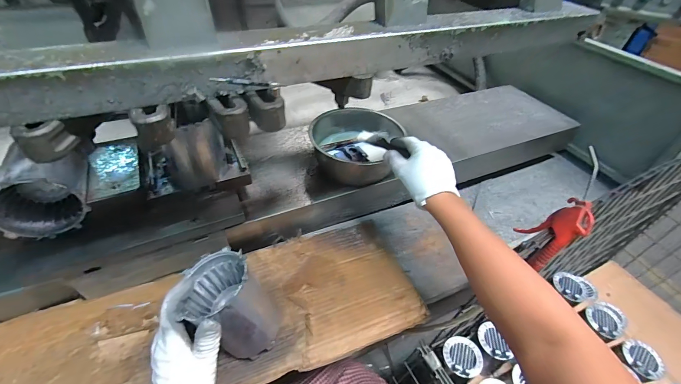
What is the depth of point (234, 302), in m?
0.37
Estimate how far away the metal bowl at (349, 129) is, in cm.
64.8
